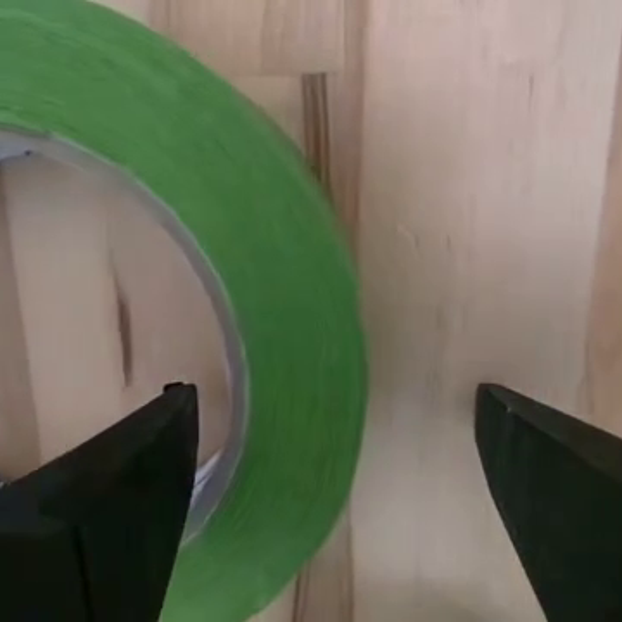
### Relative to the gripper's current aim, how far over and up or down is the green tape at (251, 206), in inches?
left: 0.6 inches and up: 1.7 inches

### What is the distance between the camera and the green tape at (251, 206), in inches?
about 3.2 inches

